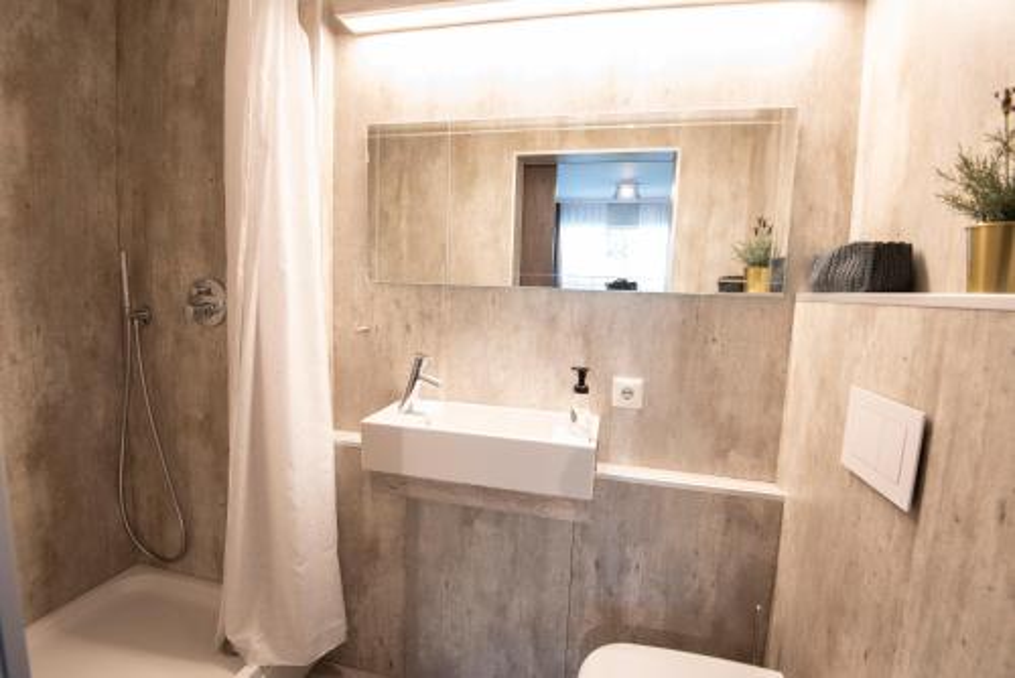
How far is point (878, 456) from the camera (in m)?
0.78
